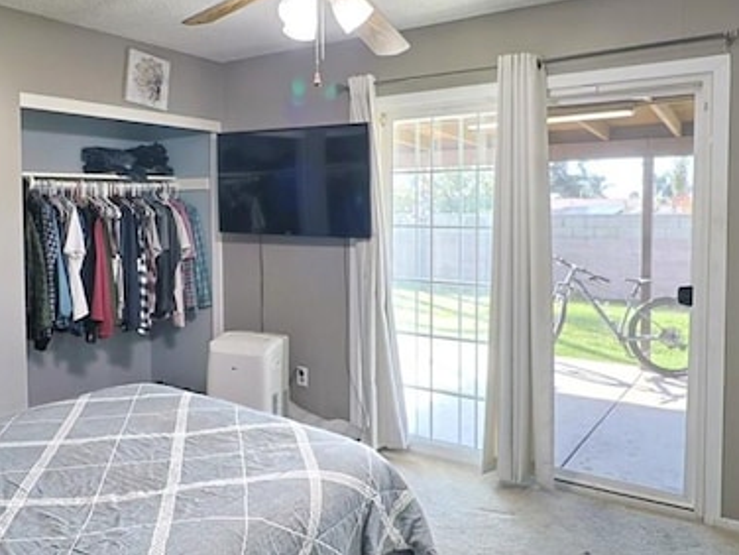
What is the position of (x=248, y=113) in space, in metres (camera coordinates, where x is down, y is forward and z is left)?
(-1.06, 4.18, 0.78)

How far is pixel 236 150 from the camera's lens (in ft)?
13.5

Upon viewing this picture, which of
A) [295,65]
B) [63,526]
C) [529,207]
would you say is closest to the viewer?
[63,526]

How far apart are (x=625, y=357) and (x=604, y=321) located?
0.22 metres

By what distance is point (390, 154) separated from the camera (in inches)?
153

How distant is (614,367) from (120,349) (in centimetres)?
309

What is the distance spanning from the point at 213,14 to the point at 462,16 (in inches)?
62.4

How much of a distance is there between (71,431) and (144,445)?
0.31 meters

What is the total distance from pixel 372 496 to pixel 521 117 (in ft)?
6.56

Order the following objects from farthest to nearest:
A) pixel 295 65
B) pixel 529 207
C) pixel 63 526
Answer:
pixel 295 65
pixel 529 207
pixel 63 526

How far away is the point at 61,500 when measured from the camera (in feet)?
5.81

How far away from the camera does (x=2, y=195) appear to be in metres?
2.96

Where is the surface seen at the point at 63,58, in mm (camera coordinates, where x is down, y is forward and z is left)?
(-1123, 3194, 1564)

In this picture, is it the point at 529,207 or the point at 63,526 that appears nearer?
the point at 63,526

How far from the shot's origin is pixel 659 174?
3.30 meters

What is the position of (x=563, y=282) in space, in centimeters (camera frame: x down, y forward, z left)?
(2, 372, -101)

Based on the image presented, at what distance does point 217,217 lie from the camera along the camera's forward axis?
426 centimetres

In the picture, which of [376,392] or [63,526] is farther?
[376,392]

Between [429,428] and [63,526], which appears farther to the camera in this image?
[429,428]

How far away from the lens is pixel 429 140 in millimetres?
3785

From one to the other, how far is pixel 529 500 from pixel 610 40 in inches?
85.3

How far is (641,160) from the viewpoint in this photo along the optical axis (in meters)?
3.34

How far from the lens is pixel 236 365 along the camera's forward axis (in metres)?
3.93
